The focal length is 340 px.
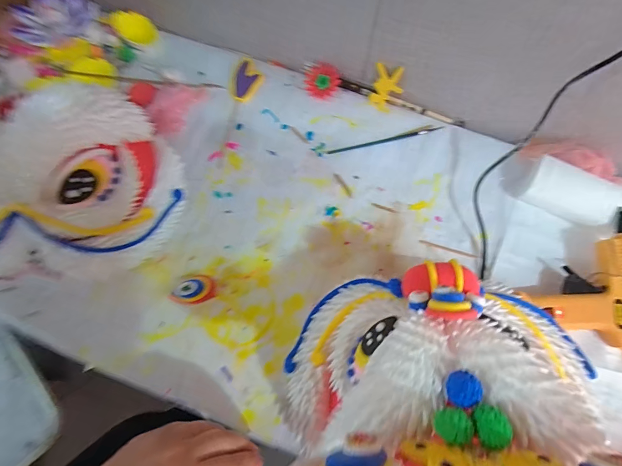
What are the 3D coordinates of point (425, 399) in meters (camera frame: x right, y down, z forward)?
(0.064, 0.093, 0.187)

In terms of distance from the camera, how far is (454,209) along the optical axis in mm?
404

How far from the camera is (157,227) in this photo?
0.34 m

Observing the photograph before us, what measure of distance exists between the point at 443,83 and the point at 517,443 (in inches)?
15.43

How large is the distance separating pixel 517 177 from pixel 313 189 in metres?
0.25

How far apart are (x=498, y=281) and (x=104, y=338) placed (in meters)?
0.42

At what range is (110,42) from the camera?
0.49 metres

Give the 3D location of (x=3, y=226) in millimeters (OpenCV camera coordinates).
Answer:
(-258, -6, 281)

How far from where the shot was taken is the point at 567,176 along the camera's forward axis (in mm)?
380

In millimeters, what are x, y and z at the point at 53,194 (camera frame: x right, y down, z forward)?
(-211, -32, 275)

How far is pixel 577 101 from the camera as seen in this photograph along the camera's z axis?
0.38 metres

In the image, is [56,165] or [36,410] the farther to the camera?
[36,410]

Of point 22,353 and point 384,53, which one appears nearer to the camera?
point 384,53

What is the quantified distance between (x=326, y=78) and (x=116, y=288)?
0.36 metres

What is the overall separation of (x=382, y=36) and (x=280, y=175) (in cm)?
20.5

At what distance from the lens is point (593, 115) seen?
378 mm

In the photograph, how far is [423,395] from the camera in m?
0.19

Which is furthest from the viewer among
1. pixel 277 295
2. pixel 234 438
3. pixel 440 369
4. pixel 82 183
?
pixel 277 295

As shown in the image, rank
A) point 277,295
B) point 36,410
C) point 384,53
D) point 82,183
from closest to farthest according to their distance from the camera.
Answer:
point 82,183, point 277,295, point 384,53, point 36,410

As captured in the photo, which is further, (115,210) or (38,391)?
(38,391)

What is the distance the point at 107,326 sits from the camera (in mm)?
346

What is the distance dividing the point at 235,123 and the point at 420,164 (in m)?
0.25

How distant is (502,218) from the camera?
0.40m
